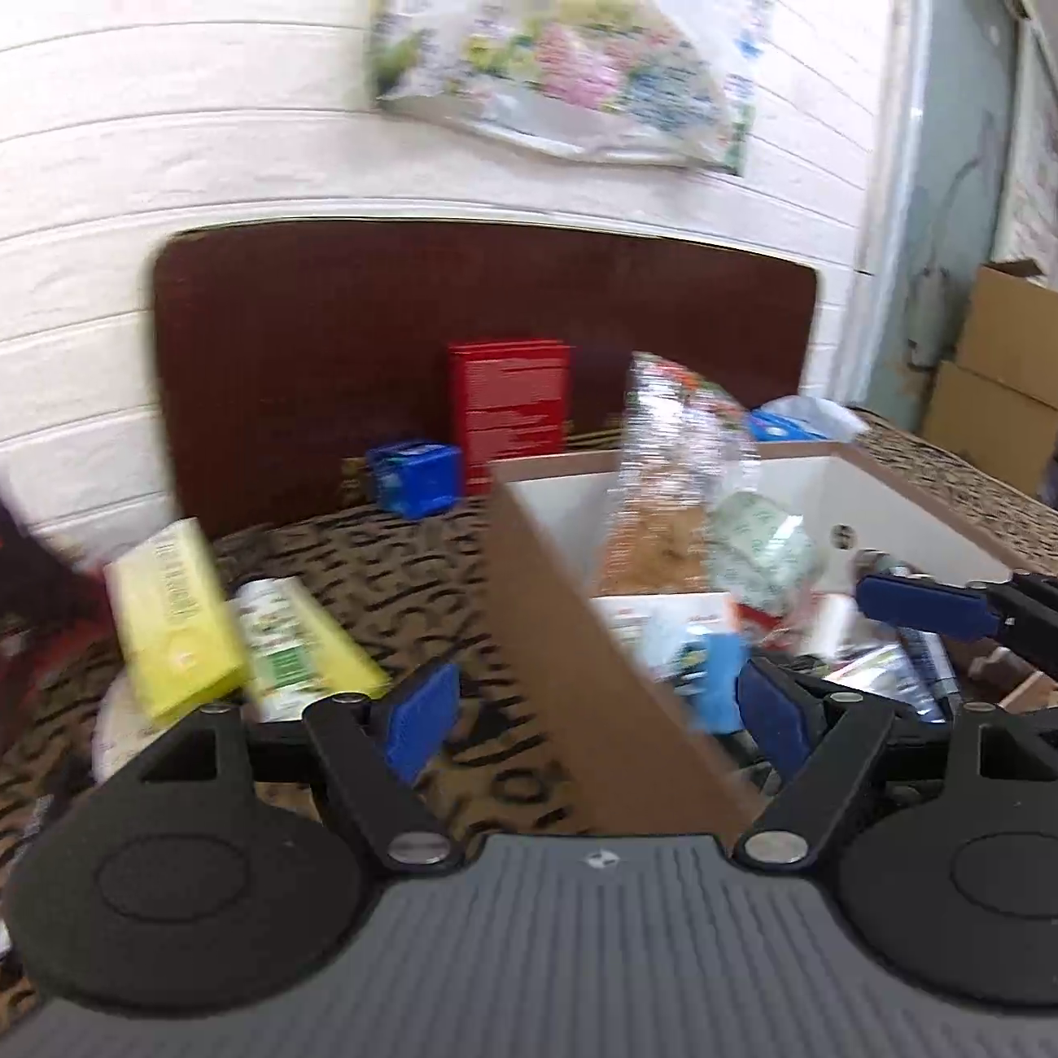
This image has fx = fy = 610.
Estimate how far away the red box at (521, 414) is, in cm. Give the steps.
Actual size ≈ 10.4 cm
Edge pixels: (452, 420), (568, 411)
Size in the image = √((568 - 452)² + (420 - 411)²) = 116 px
Distance from the camera = focal length × actual size / size in the image = 610 × 10.4 / 116 = 54.7 cm
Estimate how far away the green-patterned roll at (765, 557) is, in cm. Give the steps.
Actual size ≈ 8.0 cm
Edge pixels: (709, 521), (810, 586)
Size in the image = √((810 - 709)² + (586 - 521)²) = 120 px
Distance from the camera = focal length × actual size / size in the image = 610 × 8.0 / 120 = 40.7 cm
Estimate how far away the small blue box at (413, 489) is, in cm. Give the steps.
Actual size ≈ 6.3 cm
Edge pixels: (413, 442), (413, 519)
Size in the image = 519 - 442 = 77 px
Distance from the camera = focal length × actual size / size in the image = 610 × 6.3 / 77 = 49.9 cm
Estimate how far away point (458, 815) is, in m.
0.263
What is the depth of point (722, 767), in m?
0.176
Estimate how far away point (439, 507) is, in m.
0.498
